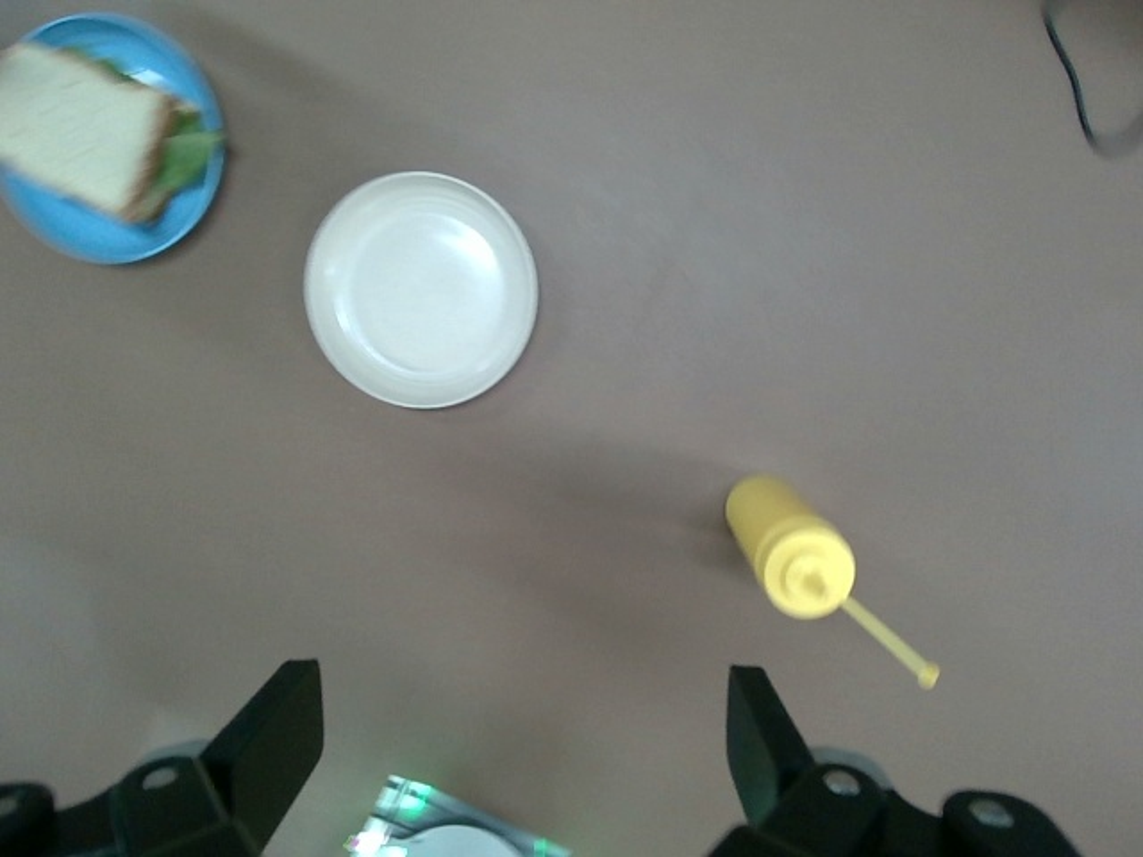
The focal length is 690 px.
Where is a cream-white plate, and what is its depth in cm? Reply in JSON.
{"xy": [422, 293], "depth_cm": 61.1}
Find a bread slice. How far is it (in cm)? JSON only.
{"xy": [84, 129], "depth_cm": 55.6}
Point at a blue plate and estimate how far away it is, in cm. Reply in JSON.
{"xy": [74, 227], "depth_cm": 61.0}
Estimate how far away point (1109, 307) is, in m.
0.58
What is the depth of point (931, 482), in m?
0.61
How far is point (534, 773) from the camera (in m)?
0.69
